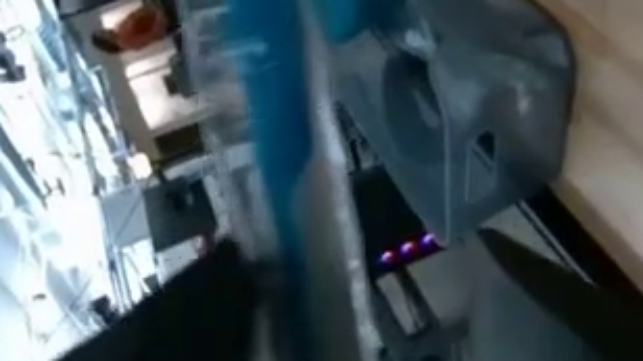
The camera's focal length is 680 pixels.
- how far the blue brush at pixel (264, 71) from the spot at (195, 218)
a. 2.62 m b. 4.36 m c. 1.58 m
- b
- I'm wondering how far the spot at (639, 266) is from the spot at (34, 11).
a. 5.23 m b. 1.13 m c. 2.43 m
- a
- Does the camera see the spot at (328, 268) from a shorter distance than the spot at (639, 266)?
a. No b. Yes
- b
